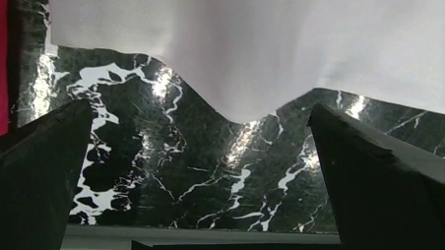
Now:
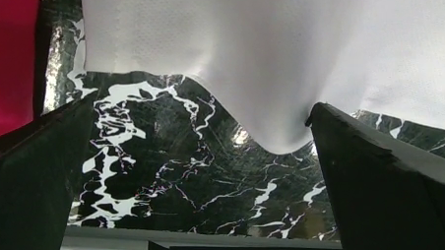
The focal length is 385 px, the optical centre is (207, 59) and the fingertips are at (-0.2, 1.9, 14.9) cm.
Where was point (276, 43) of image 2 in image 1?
[228, 17]
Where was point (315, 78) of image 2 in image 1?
[272, 54]
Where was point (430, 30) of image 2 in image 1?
[370, 3]
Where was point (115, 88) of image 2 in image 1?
[85, 71]
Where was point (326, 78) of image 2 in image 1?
[282, 54]
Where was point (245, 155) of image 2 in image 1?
[216, 139]
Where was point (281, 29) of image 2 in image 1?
[231, 3]
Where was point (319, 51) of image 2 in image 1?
[269, 25]
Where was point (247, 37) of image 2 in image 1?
[202, 14]
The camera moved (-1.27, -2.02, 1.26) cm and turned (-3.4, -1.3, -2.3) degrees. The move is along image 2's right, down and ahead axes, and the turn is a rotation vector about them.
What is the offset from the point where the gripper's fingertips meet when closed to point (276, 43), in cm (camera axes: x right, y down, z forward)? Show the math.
Match in image 1: (228, 17)
Lens distortion: small
With the camera's turn undone = (228, 17) rotated by (3.4, 1.3, 2.3) degrees = (239, -5)
Parallax in y = -5 - 43 = -48 px
Pixels from centre = -5 - 59 = -64 px
Depth = (focal length × move down - pixels from centre × move ahead) / parallax = (385 × (-2.02) - (-64) × 1.26) / (-48) = (-777.7 - (-80.64)) / (-48) = -697.06 / (-48) = 14.5 cm
Right of the camera = (x - centre x) × depth / focal length = (276 - 207) × 14.5 / 385 = 2.6 cm
Down from the camera = (y - centre y) × depth / focal length = (43 - 59) × 14.5 / 385 = -0.6 cm
From the fingertips = (right, down, depth) - fingertips = (2.6, -0.6, 14.5) - (-0.2, 1.9, 14.9) = (2.8, -2.5, -0.4) cm
Between the fingers? no
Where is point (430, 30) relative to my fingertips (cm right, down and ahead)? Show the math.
Match in image 1: (370, 3)
Lens distortion: small
With the camera's turn undone = (370, 3) rotated by (3.4, 1.3, 2.3) degrees = (385, -14)
Parallax in x = 385 - 430 = -45 px
Pixels from centre = 385 - 207 = 178 px
Depth = (focal length × move right - pixels from centre × move ahead) / parallax = (385 × (-1.27) - 178 × 1.26) / (-45) = (-488.95 - 224.28) / (-45) = -713.23 / (-45) = 15.8 cm
Right of the camera = (x - centre x) × depth / focal length = (430 - 207) × 15.8 / 385 = 9.2 cm
Down from the camera = (y - centre y) × depth / focal length = (30 - 59) × 15.8 / 385 = -1.2 cm
From the fingertips = (right, down, depth) - fingertips = (9.2, -1.2, 15.8) - (-0.2, 1.9, 14.9) = (9.4, -3.1, 0.9) cm
Between the fingers? no
